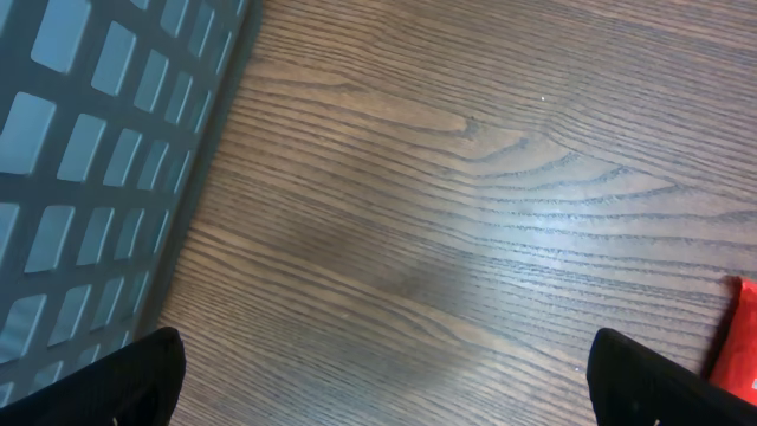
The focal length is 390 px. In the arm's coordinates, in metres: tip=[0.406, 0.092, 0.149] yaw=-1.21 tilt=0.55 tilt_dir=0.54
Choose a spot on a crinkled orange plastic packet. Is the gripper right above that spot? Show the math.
Crinkled orange plastic packet: pixel (735, 373)
Spot straight below the gripper: (404, 285)
Gap right in the image ≈ 0.184 m
Gap up in the image ≈ -0.044 m
Image right, in the arm's axes = (cos(yaw), sin(yaw)) = (cos(-1.21), sin(-1.21)) = (0.353, -0.936)
Image up, in the arm's axes = (-sin(yaw), cos(yaw)) = (0.936, 0.353)
Move = gap right * image right + gap up * image up = 0.184 * (0.353, -0.936) + (-0.044) * (0.936, 0.353) = (0.024, -0.188) m
Target = tip + move = (0.406, 0.092) + (0.024, -0.188) = (0.430, -0.096) m
Length of the move = sqrt(0.024^2 + (-0.188)^2) = 0.190 m
Lined up (within 0.02 m)? 0.190 >= 0.02, so no
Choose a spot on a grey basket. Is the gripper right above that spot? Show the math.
Grey basket: pixel (122, 66)
Spot straight below the gripper: (404, 285)
Gap right in the image ≈ -0.107 m
Gap up in the image ≈ 0.096 m
Image right, in the arm's axes = (cos(yaw), sin(yaw)) = (cos(-1.21), sin(-1.21)) = (0.353, -0.936)
Image up, in the arm's axes = (-sin(yaw), cos(yaw)) = (0.936, 0.353)
Move = gap right * image right + gap up * image up = -0.107 * (0.353, -0.936) + 0.096 * (0.936, 0.353) = (0.052, 0.134) m
Target = tip + move = (0.406, 0.092) + (0.052, 0.134) = (0.458, 0.226) m
Length of the move = sqrt(0.052^2 + 0.134^2) = 0.144 m
Lined up (within 0.02 m)? 0.144 >= 0.02, so no
